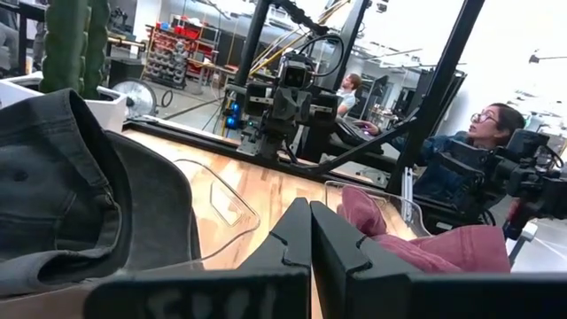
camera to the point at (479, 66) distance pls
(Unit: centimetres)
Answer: About 290 centimetres.
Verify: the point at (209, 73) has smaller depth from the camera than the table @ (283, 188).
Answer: No.
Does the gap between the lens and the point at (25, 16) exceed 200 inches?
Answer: No.
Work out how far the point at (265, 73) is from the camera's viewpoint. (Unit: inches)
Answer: About 24 inches.
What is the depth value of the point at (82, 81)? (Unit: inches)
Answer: About 15 inches.
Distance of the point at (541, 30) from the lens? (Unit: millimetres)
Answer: About 2614 millimetres.
